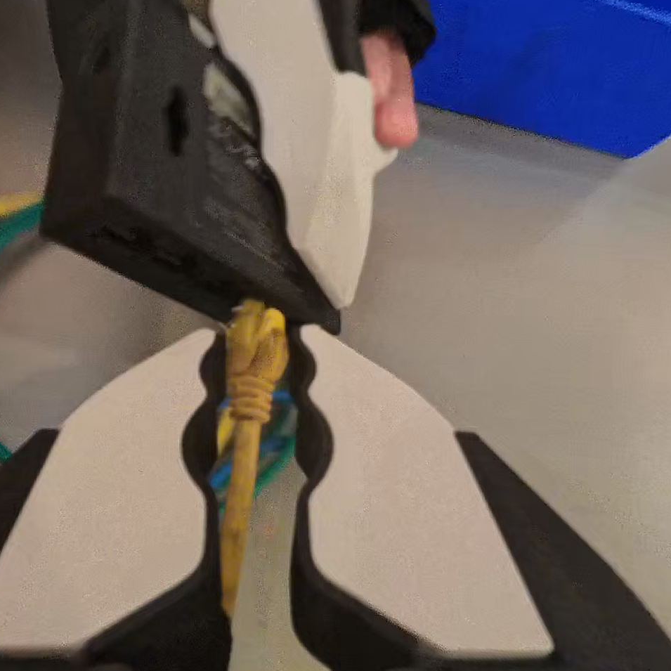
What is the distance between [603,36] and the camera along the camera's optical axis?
0.354 meters

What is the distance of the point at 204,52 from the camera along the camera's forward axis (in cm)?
13.5

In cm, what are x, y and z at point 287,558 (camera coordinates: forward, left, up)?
(26.0, 2.6, -10.8)

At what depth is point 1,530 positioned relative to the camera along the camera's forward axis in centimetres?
6.8

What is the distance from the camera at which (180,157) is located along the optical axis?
4.66 inches

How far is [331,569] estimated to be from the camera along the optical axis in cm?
7.0

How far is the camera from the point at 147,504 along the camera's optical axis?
0.075 m

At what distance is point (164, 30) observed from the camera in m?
0.123

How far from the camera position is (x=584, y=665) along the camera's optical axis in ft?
0.206

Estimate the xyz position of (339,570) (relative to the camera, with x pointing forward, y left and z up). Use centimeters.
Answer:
(7.0, 0.0, -3.0)

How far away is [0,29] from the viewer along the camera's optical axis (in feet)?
1.037

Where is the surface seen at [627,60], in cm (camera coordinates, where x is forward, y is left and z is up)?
(37.0, -16.2, 15.6)
